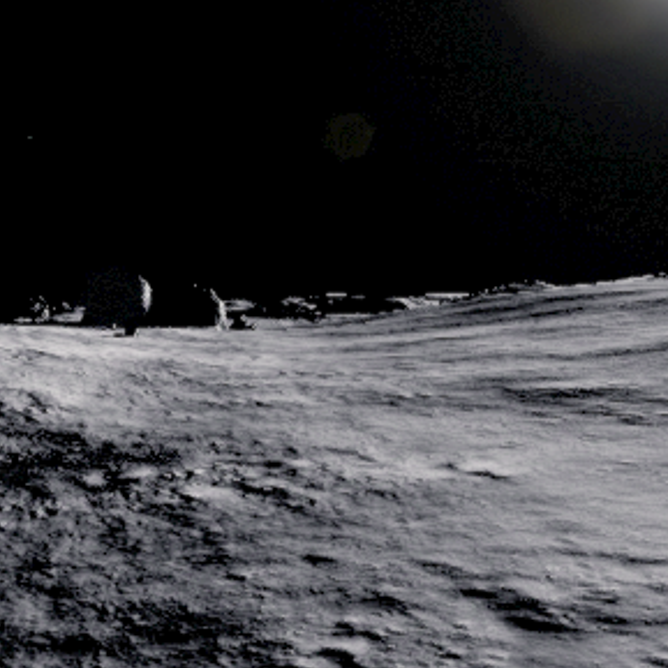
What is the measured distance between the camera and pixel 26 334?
68.8m

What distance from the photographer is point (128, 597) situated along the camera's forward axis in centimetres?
1227

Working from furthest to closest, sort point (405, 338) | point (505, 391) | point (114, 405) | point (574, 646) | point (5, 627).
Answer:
point (405, 338)
point (114, 405)
point (505, 391)
point (5, 627)
point (574, 646)

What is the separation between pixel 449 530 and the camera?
557 inches

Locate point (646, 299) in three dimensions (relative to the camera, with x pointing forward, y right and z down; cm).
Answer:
(8273, 3218, -434)

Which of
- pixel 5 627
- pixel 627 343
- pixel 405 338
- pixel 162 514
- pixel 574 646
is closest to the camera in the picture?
pixel 574 646

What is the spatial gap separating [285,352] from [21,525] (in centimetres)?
4715

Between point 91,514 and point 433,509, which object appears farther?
point 91,514

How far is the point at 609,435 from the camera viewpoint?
2174cm

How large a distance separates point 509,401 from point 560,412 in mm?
2851

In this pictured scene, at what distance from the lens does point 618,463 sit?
717 inches

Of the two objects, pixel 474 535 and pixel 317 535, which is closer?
pixel 474 535

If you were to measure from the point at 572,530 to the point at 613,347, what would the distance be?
30.8m

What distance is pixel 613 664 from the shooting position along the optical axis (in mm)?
8731

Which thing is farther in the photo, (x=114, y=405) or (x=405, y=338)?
(x=405, y=338)

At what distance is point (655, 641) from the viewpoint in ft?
30.1

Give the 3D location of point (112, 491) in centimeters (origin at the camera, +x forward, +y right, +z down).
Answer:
(1939, -579, 393)

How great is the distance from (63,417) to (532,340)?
34.7 metres

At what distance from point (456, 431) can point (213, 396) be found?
14046 mm

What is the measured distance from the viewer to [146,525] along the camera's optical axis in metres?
16.2

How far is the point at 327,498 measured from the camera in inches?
674

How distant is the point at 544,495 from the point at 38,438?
60.3 feet

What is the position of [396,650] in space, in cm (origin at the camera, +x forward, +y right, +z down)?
(953, 64, 358)
